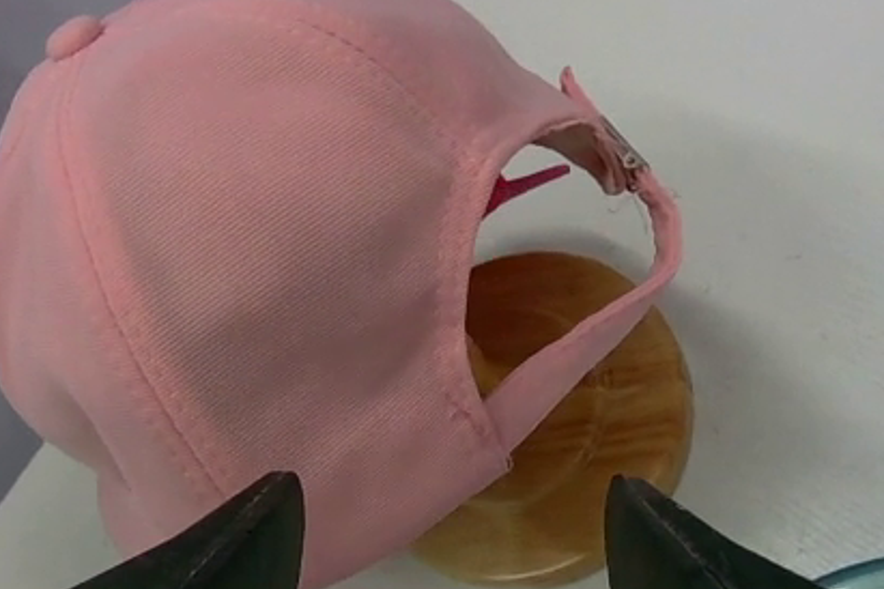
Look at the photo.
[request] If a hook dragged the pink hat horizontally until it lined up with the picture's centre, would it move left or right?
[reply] right
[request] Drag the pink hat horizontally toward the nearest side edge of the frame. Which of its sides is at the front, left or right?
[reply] left
